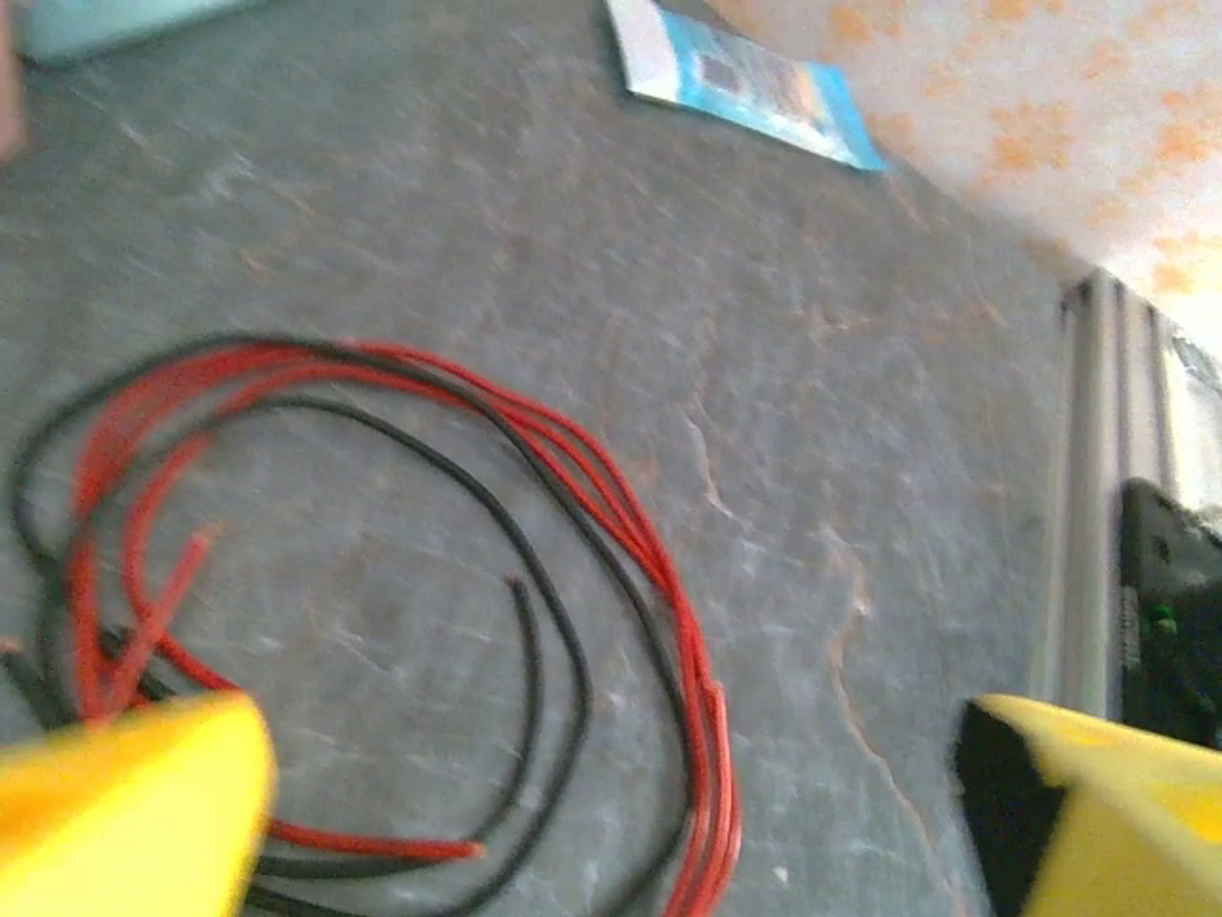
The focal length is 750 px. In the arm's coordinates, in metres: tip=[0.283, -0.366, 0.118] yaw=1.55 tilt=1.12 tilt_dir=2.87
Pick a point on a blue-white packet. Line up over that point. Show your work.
Blue-white packet: pixel (680, 62)
Where the gripper would land: (429, 841)
Offset right in the image ≈ 0.078 m
Offset up in the image ≈ 0.358 m
Image right, in the arm's axes = (cos(yaw), sin(yaw)) = (cos(1.55), sin(1.55)) = (0.021, 1.000)
Image up, in the arm's axes = (-sin(yaw), cos(yaw)) = (-1.000, 0.021)
Move = offset right · image right + offset up · image up = 0.078 · (0.021, 1.000) + 0.358 · (-1.000, 0.021) = (-0.356, 0.086) m
Target = tip + move = (0.283, -0.366) + (-0.356, 0.086) = (-0.073, -0.280) m
Distance to move = √((-0.356)² + 0.086²) = 0.366 m
Lined up to begin with (within 0.02 m)? 0.366 ≥ 0.02, so no
